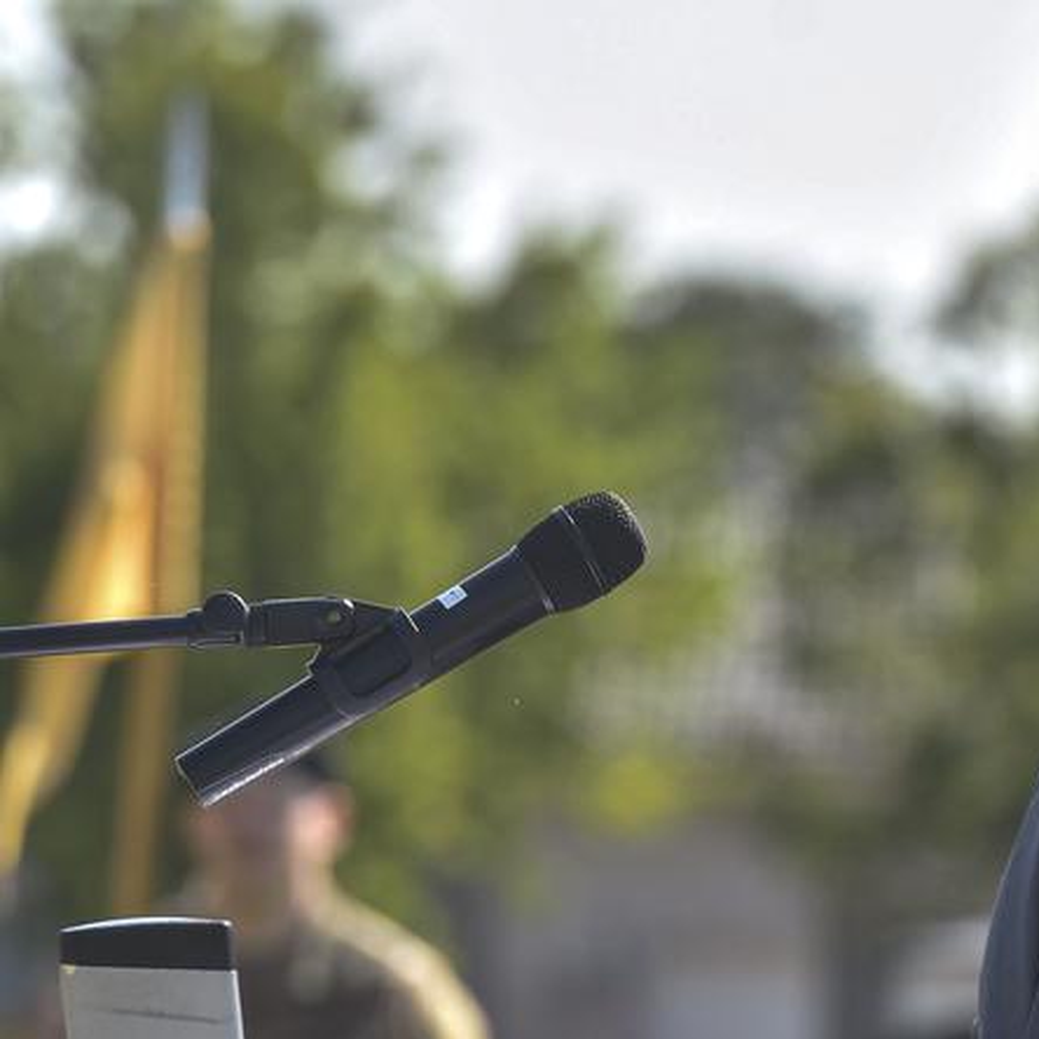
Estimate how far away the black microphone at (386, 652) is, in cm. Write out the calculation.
Edges: (180, 755), (636, 514)
Actual span across the line of sight: about 37.0 cm
Span in the image = sqrt((636 - 180)^2 + (755 - 514)^2) = 516 px
Focal length: about 7330 px
Depth = focal length * actual span / span in the image = 7330 * 37.0 / 516 = 525.6 cm
